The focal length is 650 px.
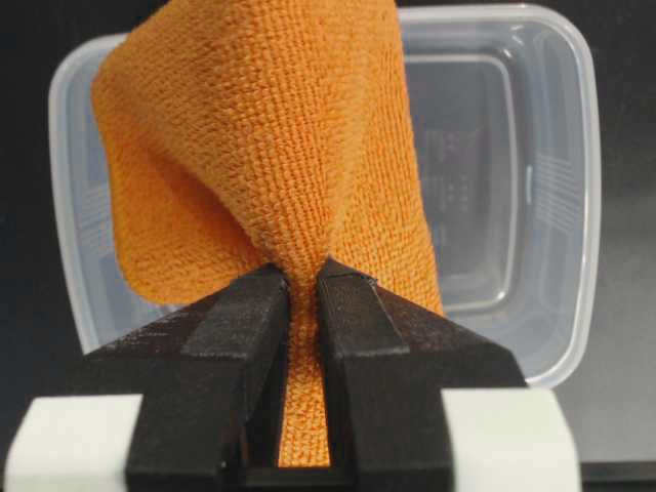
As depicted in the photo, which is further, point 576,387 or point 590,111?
point 576,387

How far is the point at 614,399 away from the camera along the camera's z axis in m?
0.34

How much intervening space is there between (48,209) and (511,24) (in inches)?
8.77

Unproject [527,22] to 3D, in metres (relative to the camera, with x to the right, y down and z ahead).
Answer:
(0.076, -0.079, 0.233)

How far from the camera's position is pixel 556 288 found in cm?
28.3

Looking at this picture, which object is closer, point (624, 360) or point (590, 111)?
point (590, 111)

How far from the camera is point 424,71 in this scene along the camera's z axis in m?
0.30

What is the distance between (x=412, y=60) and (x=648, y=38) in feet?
0.35

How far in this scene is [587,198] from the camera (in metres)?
0.24

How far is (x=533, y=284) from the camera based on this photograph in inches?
12.06

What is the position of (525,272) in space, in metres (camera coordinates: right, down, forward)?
(0.099, 0.014, 0.310)

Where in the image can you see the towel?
[267,155]

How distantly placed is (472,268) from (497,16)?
12.6 cm

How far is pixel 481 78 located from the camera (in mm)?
295

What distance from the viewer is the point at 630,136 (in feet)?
0.99

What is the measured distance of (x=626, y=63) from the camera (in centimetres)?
29.5

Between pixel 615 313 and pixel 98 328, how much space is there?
246 mm

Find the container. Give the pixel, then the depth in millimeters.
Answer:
[586, 155], 237 millimeters
